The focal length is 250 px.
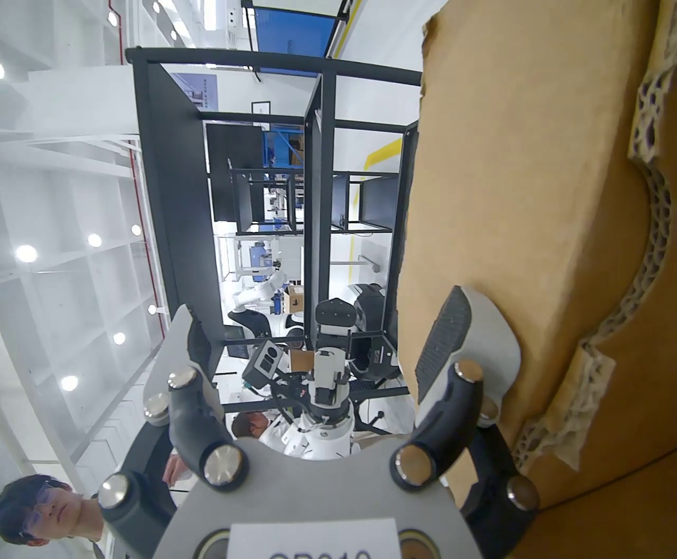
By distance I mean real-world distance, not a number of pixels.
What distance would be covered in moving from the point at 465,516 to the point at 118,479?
90 mm

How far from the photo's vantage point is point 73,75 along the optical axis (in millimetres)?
2529

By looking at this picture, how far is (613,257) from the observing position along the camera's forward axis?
0.063 m

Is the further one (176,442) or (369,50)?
(369,50)

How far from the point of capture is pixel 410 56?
1.502 m

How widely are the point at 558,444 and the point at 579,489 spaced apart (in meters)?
0.052

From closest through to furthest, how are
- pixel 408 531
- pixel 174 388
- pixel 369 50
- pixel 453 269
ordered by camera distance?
pixel 408 531
pixel 174 388
pixel 453 269
pixel 369 50

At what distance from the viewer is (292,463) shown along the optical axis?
0.058 metres

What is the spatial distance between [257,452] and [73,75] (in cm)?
451.2

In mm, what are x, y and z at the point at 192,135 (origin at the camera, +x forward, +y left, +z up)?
(626, 353, 377)

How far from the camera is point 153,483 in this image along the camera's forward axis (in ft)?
0.221

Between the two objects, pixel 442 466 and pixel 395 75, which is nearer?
pixel 442 466

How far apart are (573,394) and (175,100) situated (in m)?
0.750

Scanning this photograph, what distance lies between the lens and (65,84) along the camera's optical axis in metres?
2.533

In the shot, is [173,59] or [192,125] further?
[192,125]

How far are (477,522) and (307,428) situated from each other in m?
0.326

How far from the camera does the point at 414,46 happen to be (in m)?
1.432

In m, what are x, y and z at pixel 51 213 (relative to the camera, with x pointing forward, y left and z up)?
(3.111, 3.666, 0.959)

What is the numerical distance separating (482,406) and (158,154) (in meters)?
0.617

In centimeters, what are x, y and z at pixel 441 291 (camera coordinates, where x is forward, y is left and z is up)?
(12.7, -5.4, -0.4)

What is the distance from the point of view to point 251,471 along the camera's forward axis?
0.057 metres

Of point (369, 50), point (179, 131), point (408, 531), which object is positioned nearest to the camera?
point (408, 531)

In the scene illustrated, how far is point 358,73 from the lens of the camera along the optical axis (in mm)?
477
